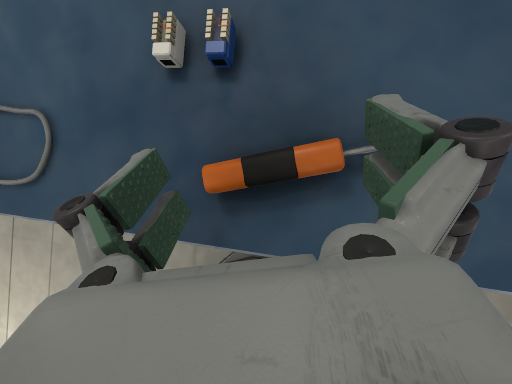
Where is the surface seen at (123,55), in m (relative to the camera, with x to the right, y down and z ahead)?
(-0.121, -0.125, 0.200)

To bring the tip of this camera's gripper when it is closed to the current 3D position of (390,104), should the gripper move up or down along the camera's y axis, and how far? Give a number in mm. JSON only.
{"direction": "up", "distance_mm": 21}

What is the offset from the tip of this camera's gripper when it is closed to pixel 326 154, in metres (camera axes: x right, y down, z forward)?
(0.043, -0.010, 0.015)

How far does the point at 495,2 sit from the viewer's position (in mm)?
146

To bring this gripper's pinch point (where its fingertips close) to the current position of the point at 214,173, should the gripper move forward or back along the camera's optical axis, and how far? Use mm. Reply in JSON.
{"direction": "forward", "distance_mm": 30}

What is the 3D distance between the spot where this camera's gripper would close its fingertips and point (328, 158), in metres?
0.05

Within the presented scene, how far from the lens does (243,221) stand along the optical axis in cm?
18.2

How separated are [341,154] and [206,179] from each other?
0.09 m

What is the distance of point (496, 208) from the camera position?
148mm

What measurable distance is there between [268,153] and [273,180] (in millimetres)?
19

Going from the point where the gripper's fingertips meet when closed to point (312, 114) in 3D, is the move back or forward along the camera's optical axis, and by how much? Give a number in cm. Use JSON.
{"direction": "forward", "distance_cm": 4.2}

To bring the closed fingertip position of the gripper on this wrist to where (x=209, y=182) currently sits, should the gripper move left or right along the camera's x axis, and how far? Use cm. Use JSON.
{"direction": "left", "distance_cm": 3.7}

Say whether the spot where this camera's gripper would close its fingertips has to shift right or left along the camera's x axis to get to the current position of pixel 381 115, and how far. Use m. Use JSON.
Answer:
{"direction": "right", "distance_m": 0.049}

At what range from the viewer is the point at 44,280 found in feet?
4.28

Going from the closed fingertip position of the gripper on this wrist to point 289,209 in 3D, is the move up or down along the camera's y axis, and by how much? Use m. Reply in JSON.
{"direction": "down", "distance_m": 0.029}

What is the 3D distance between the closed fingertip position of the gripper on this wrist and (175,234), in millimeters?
65

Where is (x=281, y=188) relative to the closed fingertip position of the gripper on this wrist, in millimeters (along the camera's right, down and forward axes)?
(17, 12, 47)

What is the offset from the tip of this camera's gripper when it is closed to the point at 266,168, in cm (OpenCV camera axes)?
(0.4, -0.1, 2.2)

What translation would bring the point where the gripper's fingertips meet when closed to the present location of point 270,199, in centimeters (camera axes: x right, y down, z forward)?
(0.8, 2.1, 4.9)
